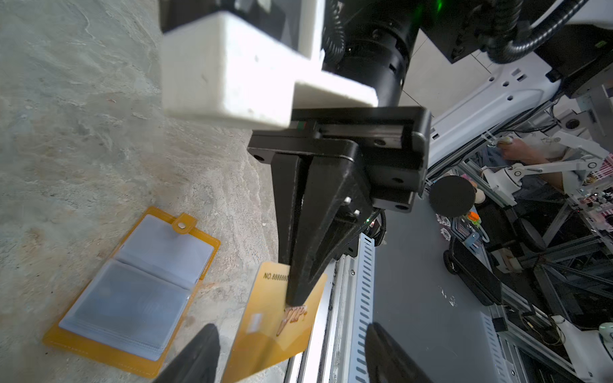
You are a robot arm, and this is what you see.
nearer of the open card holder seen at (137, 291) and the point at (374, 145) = point at (374, 145)
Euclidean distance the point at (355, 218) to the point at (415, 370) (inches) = 3.5
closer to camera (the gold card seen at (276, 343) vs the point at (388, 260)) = gold card seen at (276, 343)
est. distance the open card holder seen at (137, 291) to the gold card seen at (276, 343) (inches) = 8.0
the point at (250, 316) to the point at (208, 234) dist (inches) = 9.5
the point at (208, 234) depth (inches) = 12.3
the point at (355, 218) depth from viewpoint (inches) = 5.9
